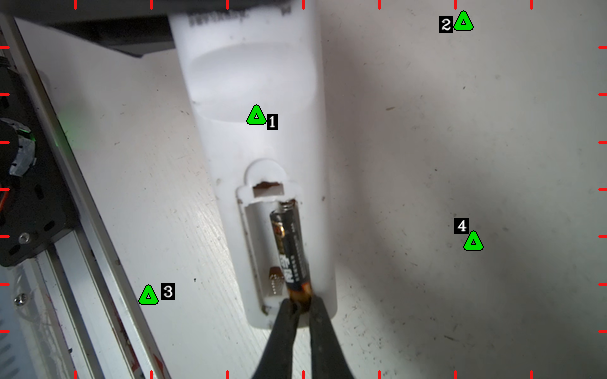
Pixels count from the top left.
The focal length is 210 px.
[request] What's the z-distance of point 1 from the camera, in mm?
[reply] About 75 mm
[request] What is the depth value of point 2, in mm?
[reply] About 216 mm
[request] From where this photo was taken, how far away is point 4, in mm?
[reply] About 179 mm
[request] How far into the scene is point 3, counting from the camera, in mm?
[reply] About 189 mm
